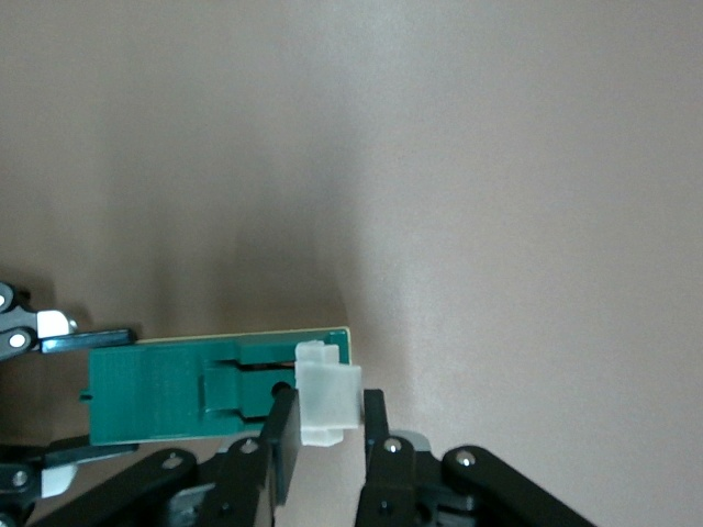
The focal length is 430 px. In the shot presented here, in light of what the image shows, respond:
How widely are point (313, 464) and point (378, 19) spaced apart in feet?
0.80

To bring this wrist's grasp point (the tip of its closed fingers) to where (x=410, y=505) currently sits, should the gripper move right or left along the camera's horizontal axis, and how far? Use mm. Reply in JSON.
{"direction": "right", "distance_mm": 22}

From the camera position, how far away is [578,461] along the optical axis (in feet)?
0.73

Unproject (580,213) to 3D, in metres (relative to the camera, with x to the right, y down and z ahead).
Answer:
(0.125, -0.029, 0.233)

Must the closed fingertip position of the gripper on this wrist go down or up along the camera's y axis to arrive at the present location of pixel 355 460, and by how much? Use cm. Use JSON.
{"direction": "down", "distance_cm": 4.2}

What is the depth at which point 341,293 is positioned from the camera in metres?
0.23

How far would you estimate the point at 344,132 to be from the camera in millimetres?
232

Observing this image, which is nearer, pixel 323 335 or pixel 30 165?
pixel 323 335

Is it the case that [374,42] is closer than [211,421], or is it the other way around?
[211,421]

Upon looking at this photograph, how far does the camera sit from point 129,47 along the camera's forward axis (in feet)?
0.76

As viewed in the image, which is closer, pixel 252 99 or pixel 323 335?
pixel 323 335

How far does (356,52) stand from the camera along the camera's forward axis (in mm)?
235

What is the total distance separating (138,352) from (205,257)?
0.190 feet

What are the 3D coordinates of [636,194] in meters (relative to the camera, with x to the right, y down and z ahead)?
(0.158, -0.039, 0.235)

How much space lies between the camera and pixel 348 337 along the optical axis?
0.21 metres

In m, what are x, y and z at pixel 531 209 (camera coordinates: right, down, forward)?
(0.097, -0.031, 0.232)

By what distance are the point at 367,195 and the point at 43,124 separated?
178 mm

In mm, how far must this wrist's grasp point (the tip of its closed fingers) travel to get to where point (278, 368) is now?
31

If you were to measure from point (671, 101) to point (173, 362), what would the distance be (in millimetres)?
301

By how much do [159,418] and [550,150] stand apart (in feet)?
0.79

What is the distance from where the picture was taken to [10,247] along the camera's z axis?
0.722 ft

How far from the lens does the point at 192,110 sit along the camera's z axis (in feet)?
0.75

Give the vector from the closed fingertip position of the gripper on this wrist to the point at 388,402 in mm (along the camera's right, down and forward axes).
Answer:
(29, 12, 58)

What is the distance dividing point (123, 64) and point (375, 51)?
138mm

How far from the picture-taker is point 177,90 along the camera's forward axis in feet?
0.75
